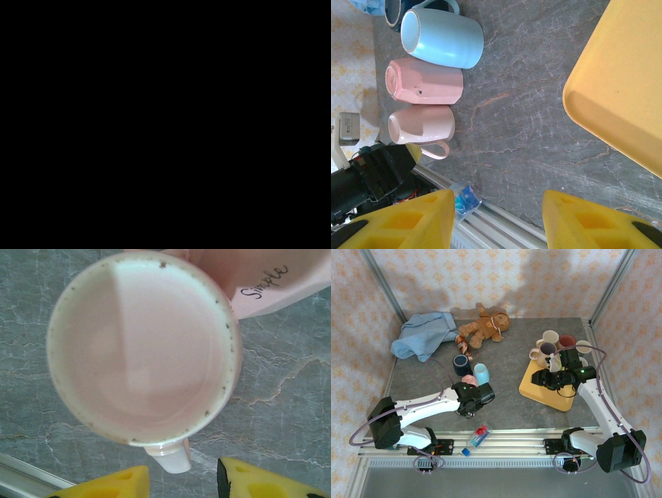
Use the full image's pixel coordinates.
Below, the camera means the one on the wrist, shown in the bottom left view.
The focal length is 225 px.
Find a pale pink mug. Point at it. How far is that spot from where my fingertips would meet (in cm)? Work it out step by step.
Where the fingertips would meet: pixel (182, 470), depth: about 9.4 cm
Pale pink mug: pixel (143, 352), depth: about 6.1 cm
Ahead = object depth - fingertip depth = 6.1 - 9.4 = -3.3 cm
Right of the fingertips: about -1.1 cm
Down from the fingertips: about -4.4 cm
Distance = sqrt(ahead^2 + right^2 + down^2) = sqrt((-3.3)^2 + (-1.1)^2 + (-4.4)^2) = 5.6 cm
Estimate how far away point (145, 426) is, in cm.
6.4
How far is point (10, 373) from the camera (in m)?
0.163
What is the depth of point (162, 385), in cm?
6.3
